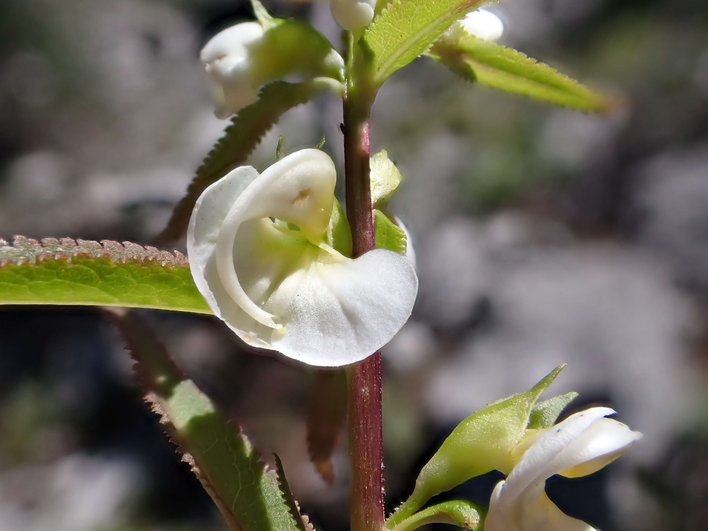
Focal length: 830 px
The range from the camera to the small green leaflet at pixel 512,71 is 5.8 cm.
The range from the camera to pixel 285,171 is 4.6 cm.
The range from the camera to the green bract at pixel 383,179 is 5.7 cm.
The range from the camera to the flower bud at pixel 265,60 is 5.4 cm.
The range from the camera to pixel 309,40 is 5.2 cm.
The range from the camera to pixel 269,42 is 5.3 cm.
